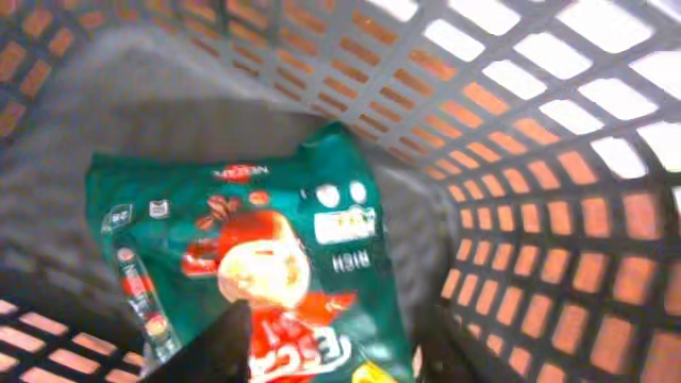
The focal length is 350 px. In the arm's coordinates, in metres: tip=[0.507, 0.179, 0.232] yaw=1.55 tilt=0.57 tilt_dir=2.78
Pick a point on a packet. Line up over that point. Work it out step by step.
Packet: pixel (256, 245)
Spot straight below the gripper: (298, 270)
Offset right in the image ≈ -0.023 m
Offset up in the image ≈ 0.015 m
Image right, in the arm's axes = (cos(yaw), sin(yaw)) = (cos(1.55), sin(1.55)) = (0.021, 1.000)
Image up, in the arm's axes = (-sin(yaw), cos(yaw)) = (-1.000, 0.021)
Move = offset right × image right + offset up × image up = -0.023 × (0.021, 1.000) + 0.015 × (-1.000, 0.021) = (-0.015, -0.023) m
New position = tip + move = (0.507, 0.179) + (-0.015, -0.023) = (0.492, 0.156) m
Length of the move = √((-0.015)² + (-0.023)²) = 0.027 m
Already lined up (within 0.02 m)? 0.027 ≥ 0.02, so no
